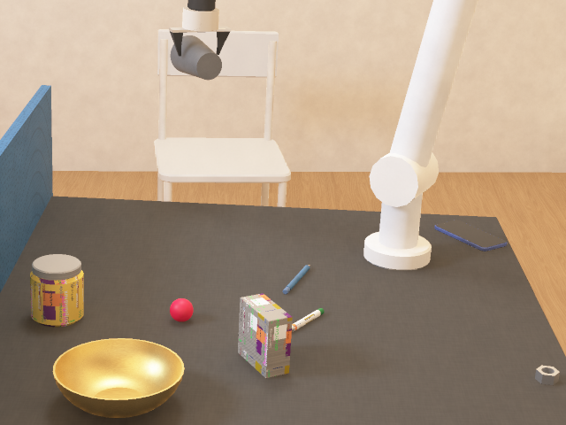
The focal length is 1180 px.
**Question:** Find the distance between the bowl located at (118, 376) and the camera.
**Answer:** Estimated at 1.80 m.

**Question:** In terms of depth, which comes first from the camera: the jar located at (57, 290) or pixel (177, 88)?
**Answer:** Closer: the jar located at (57, 290)

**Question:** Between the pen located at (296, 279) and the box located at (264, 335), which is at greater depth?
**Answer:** I'd go with the pen.

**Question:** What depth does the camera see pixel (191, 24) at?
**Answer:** Around 2.36 m.

